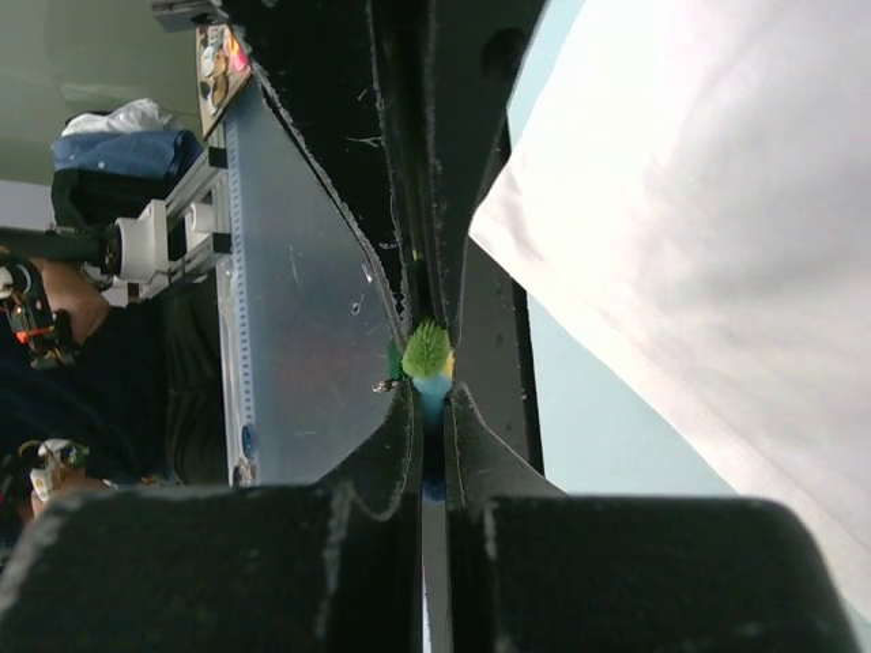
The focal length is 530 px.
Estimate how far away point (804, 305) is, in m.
0.22
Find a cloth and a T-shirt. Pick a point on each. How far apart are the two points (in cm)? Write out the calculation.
Cloth: pixel (150, 155), depth: about 134.3 cm
T-shirt: pixel (104, 402), depth: about 87.0 cm
Gap in the image plane: about 59.3 cm
Depth gap = 134.3 - 87.0 = 47.3 cm
Distance = sqrt(gap in the image plane^2 + depth gap^2) = sqrt(59.3^2 + 47.3^2) = 75.9 cm
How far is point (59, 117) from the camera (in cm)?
143.8
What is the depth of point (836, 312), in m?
0.21
